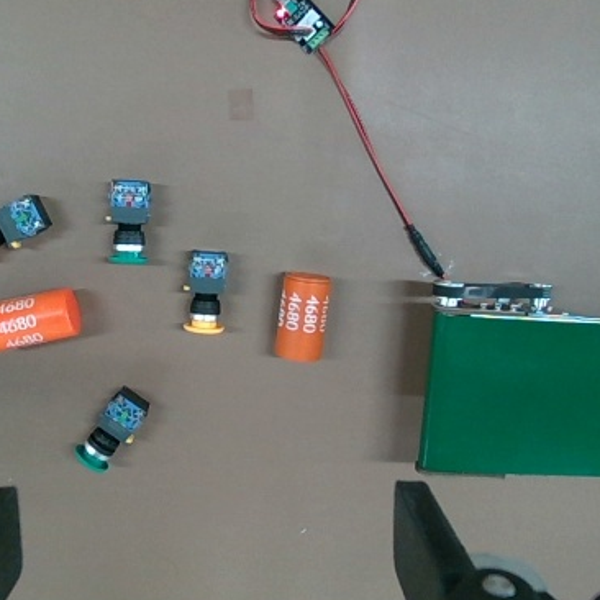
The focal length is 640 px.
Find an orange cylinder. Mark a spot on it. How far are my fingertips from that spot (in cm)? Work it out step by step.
Where the fingertips would meet: at (211, 498), depth ≈ 16.4 cm
Orange cylinder: at (43, 317), depth ≈ 57.8 cm
Ahead = object depth - fingertip depth = 57.8 - 16.4 = 41.4 cm
Right of the fingertips ≈ -17.9 cm
Down from the fingertips ≈ -0.8 cm
Total distance = √(ahead² + right² + down²) = √(41.4² + (-17.9)² + (-0.8)²) = 45.1 cm
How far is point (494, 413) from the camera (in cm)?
58.0
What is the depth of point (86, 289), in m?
0.621
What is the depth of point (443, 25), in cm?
60.3
